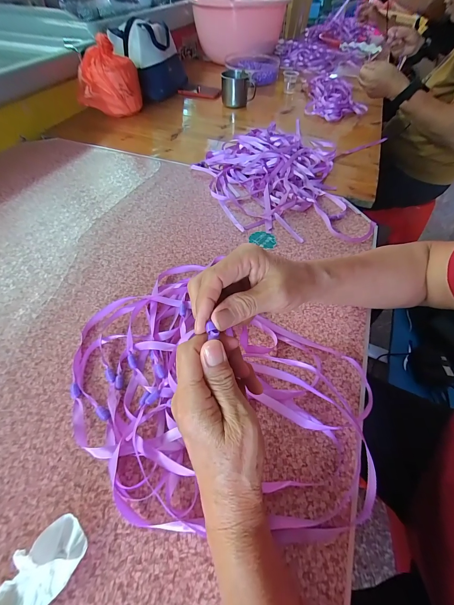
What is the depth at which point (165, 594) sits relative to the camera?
221 mm

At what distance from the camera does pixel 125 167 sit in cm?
56.9

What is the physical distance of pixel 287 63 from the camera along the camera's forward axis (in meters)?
0.91

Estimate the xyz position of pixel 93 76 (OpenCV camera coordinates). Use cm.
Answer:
(-34.1, -58.4, 64.6)

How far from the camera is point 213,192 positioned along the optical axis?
49.7cm

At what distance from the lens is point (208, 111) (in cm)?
74.4

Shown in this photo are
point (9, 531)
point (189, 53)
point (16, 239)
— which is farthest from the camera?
point (189, 53)

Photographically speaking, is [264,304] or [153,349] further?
[153,349]

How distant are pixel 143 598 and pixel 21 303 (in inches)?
13.67

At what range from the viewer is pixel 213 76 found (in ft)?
2.96

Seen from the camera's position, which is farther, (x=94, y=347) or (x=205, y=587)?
(x=94, y=347)

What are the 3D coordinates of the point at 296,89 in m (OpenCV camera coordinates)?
(0.223, -0.681, 0.783)

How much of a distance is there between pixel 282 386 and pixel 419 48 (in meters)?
1.13

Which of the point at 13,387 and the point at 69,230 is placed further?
the point at 69,230

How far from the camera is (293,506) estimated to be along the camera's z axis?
247 millimetres

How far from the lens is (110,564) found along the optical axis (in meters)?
0.23

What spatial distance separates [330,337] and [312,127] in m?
0.63

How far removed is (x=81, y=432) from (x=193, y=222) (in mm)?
341

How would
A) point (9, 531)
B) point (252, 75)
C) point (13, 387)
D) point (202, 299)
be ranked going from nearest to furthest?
point (202, 299)
point (9, 531)
point (13, 387)
point (252, 75)

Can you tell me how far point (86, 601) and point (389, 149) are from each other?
107.8 cm

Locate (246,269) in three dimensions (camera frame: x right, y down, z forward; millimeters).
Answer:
(17, -29, 224)

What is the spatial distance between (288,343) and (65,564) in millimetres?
273

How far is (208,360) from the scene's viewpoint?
0.20 metres
